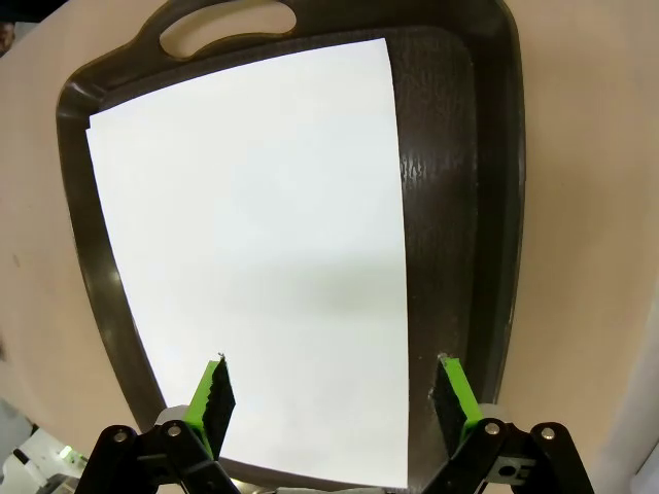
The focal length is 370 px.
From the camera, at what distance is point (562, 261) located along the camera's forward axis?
6.71 inches

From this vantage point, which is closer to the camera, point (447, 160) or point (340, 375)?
point (447, 160)

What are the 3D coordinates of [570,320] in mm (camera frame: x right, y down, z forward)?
(136, 37, 178)

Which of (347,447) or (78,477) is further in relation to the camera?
(78,477)

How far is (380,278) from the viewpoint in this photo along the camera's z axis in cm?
19.7

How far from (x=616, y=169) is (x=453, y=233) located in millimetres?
96

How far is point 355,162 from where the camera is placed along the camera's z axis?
0.180 metres

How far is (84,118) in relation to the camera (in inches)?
8.37

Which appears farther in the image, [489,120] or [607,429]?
[607,429]

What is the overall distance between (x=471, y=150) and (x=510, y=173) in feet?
0.081

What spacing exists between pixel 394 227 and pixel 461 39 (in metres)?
0.099

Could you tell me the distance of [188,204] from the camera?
0.711ft

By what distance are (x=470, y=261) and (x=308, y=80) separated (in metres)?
0.122

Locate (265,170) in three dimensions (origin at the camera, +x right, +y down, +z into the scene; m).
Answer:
(-0.035, -0.046, 0.195)

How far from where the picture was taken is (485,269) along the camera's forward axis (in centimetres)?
17.4

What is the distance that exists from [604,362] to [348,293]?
168 mm

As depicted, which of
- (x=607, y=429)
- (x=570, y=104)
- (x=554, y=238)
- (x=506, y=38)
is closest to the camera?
(x=506, y=38)

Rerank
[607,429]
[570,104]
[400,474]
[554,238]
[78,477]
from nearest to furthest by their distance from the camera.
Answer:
[570,104]
[554,238]
[607,429]
[400,474]
[78,477]

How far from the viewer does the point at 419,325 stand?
199 millimetres

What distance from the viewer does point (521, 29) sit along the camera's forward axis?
140 millimetres

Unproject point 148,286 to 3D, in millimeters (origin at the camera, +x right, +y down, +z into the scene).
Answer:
(-134, 23, 252)

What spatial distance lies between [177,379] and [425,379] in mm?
198

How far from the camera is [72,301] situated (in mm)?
304
